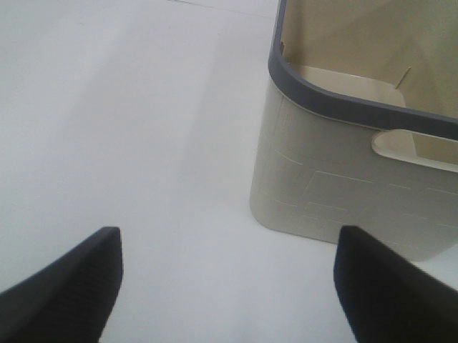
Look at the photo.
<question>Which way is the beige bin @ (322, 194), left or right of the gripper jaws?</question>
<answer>right</answer>
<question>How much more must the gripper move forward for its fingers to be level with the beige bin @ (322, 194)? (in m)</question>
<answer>0.184 meters</answer>
